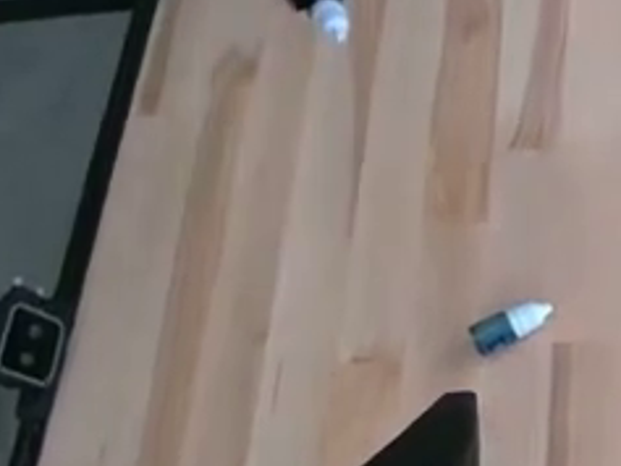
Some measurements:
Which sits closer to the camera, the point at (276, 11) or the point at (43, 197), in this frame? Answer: The point at (276, 11)
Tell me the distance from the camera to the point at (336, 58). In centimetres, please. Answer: 62.2 centimeters
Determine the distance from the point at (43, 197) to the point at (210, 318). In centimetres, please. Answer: 139.4 centimeters
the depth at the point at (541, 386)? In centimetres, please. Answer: 46.3 centimeters
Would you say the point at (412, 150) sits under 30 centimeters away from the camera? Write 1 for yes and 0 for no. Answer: 0
